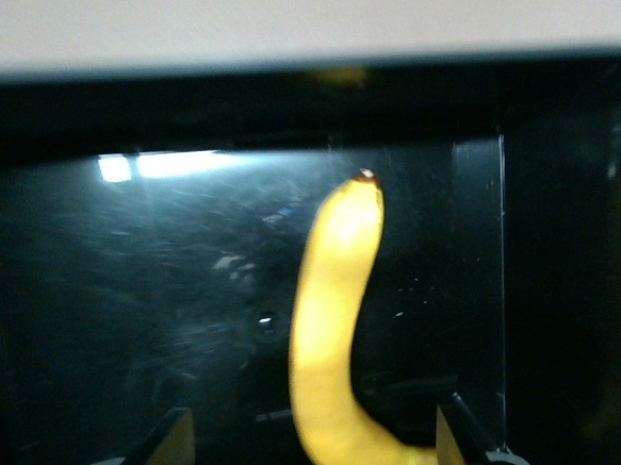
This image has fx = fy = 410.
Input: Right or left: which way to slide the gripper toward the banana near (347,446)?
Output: Right
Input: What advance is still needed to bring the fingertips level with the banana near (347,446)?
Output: About 61mm
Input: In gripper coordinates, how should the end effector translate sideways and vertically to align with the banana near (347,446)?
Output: Right 13mm; down 47mm
